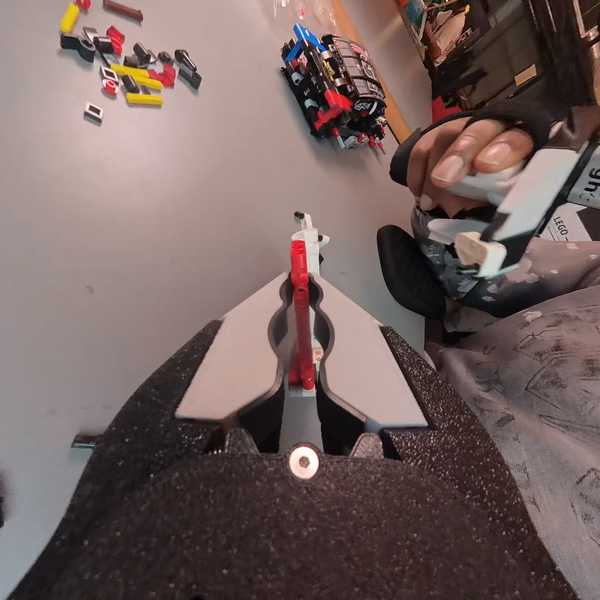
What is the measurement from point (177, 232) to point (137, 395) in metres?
0.116

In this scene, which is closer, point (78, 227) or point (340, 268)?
point (78, 227)

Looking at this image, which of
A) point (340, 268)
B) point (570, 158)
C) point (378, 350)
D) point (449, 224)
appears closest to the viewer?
point (378, 350)

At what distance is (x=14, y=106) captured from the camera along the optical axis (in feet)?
0.392

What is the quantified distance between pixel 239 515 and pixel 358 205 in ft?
1.166

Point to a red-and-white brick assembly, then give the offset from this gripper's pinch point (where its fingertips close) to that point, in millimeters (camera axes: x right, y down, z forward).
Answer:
[299, 311], offset (0, 21, -21)

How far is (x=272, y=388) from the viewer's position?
7.1 centimetres

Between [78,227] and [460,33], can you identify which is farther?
[460,33]

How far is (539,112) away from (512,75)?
6.826 meters

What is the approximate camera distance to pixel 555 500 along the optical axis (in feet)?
0.625

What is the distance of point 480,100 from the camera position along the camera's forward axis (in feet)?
15.816

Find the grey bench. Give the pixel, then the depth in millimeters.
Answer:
(162, 211), 154 millimeters

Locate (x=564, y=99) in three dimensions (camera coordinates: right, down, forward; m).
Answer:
(4.614, -3.502, 4.391)

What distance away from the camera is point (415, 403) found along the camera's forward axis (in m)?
0.068

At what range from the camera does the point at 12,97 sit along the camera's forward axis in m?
0.120

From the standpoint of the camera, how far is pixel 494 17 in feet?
13.731

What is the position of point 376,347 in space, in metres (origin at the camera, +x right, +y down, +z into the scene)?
(0.026, 0.016, 0.085)

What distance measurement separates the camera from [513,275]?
1.187ft
